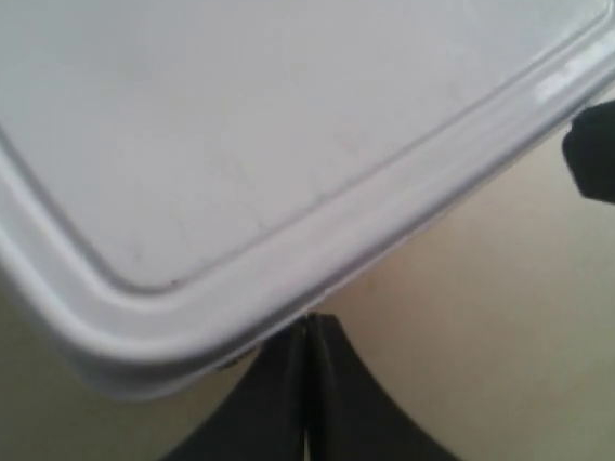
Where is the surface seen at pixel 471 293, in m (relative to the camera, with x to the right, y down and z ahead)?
(0.055, 0.021, 0.182)

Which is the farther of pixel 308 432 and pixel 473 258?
pixel 473 258

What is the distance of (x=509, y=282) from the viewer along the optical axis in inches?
7.30

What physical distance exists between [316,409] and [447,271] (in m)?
0.10

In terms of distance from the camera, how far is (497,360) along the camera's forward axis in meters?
0.18

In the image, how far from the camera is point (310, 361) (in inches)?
3.85

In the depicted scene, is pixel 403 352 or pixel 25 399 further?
pixel 403 352

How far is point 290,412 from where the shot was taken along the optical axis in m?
0.08

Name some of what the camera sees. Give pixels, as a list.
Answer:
- container (285, 127)

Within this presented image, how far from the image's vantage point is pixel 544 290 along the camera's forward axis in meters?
0.19

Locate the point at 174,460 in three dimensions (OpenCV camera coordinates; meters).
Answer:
(-0.016, 0.028, 0.066)

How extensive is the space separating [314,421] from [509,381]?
10.2 centimetres

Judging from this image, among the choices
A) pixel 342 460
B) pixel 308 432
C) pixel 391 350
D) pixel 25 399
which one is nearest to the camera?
pixel 342 460

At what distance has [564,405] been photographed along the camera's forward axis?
0.575ft

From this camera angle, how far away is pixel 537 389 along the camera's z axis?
175mm

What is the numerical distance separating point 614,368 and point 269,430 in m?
0.15

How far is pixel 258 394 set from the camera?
8.3cm

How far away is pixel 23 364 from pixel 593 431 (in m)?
0.17
